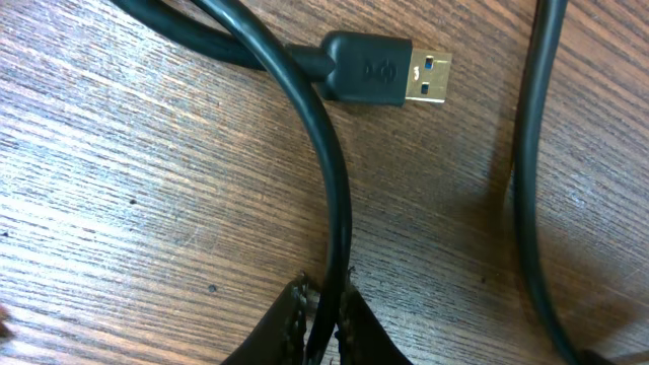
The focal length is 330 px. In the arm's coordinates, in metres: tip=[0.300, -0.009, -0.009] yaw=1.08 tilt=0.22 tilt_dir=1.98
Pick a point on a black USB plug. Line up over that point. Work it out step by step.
Black USB plug: at (390, 69)
Going straight down, the gripper lands at: (321, 299)
Offset right in the picture ≈ 0.015 m
Offset up in the picture ≈ 0.063 m
Picture right, in the arm's axes = (cos(yaw), sin(yaw)) = (cos(1.08), sin(1.08)) = (0.471, 0.882)
Picture up, in the arm's axes = (-sin(yaw), cos(yaw)) = (-0.882, 0.471)
Move = offset right × picture right + offset up × picture up = 0.015 × (0.471, 0.882) + 0.063 × (-0.882, 0.471) = (-0.049, 0.043) m
Goal = tip + move = (0.300, -0.009) + (-0.049, 0.043) = (0.251, 0.034) m
Distance to move = √((-0.049)² + 0.043²) = 0.065 m
Lined up before the move (within 0.02 m)? 0.065 ≥ 0.02, so no
